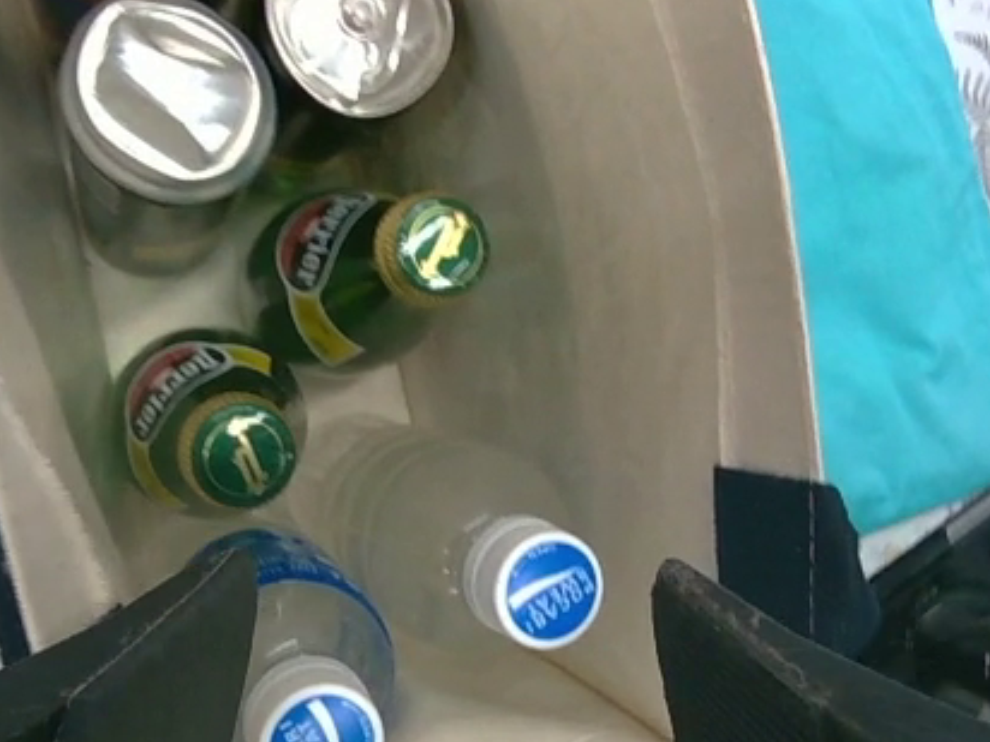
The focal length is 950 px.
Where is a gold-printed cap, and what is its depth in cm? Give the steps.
Location: (433, 238)
Edges: (431, 193), (431, 306)
Span in the image = 306 - 193 = 113 px
Real span ≈ 2.8 cm
Distance from the camera = focal length · real span / span in the image = 950 · 2.8 / 113 = 23.5 cm
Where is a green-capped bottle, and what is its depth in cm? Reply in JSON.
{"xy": [354, 270], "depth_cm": 27.2}
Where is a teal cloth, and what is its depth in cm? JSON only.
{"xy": [945, 390], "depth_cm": 49.3}
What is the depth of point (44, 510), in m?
0.164
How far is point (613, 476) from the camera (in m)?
0.269
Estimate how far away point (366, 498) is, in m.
0.286
